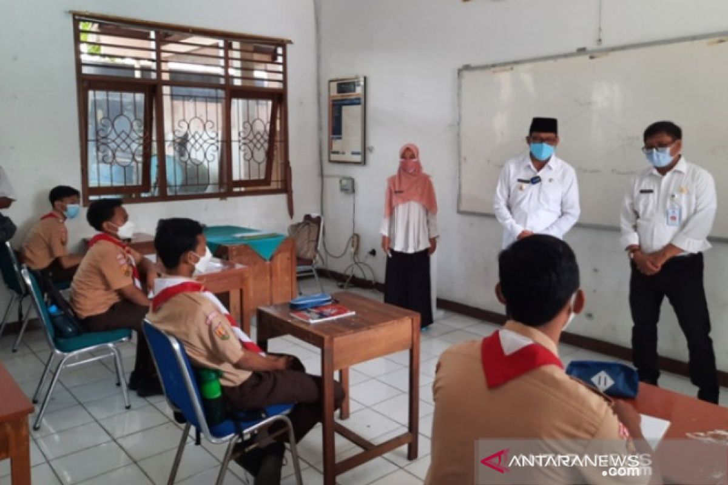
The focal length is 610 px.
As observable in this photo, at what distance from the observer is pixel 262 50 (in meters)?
5.94

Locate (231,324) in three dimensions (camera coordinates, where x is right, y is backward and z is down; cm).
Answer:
(-49, -225, 30)

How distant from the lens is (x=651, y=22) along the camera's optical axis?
3.71 metres

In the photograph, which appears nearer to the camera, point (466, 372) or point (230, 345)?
point (466, 372)

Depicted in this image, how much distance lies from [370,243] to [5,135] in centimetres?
321

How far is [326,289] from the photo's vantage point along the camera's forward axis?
612cm

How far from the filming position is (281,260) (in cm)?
509

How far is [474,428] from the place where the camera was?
3.87ft

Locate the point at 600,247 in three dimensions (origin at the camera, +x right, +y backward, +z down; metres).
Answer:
(1.59, -4.09, 0.03)

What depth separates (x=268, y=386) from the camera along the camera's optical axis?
7.43ft

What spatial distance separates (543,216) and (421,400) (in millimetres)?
1381

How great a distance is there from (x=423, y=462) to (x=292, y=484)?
60 centimetres

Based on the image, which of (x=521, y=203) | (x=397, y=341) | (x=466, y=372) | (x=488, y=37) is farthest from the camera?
(x=488, y=37)

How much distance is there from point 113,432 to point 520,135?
10.8 ft

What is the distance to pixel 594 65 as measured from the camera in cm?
400

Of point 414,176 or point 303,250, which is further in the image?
point 303,250

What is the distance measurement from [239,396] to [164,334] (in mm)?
385

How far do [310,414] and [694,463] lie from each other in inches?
59.0

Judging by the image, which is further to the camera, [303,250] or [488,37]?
[303,250]

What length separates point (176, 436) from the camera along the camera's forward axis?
3.02 meters

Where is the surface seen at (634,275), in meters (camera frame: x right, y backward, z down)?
(1.54, -3.48, 0.19)

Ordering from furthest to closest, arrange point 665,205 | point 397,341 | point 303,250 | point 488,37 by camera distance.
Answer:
point 303,250 > point 488,37 > point 665,205 > point 397,341

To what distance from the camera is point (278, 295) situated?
5090 millimetres
